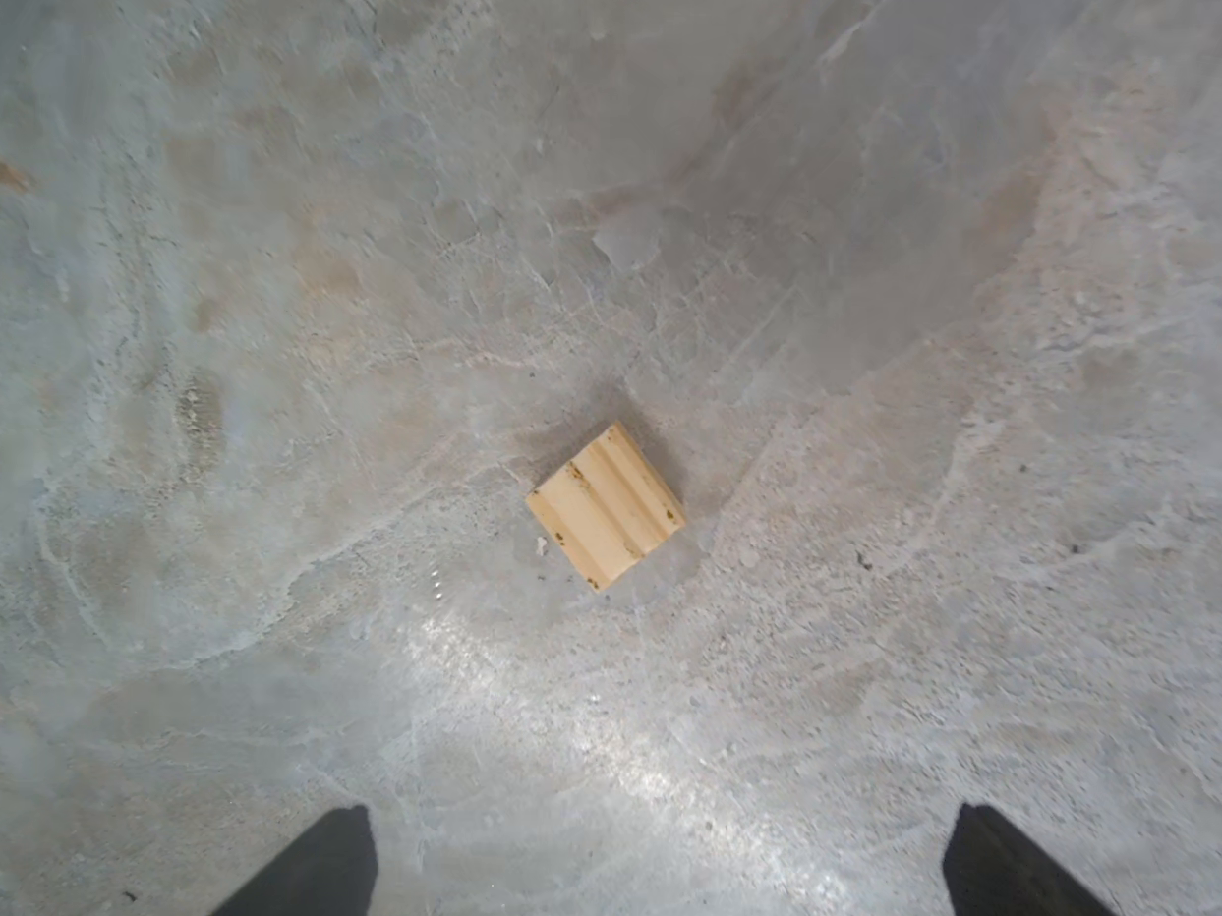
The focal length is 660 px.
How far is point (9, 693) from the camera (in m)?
0.19
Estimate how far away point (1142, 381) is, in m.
0.18
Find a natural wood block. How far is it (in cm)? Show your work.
Pixel: (606, 504)
Edge pixels: (569, 461), (645, 554)
Apparent span = √((645 − 569)² + (554 − 461)²) = 120 px
Physical span ≈ 2.9 cm
Depth = focal length × physical span / apparent span = 660 × 2.9 / 120 = 15.9 cm
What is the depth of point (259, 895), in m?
0.07
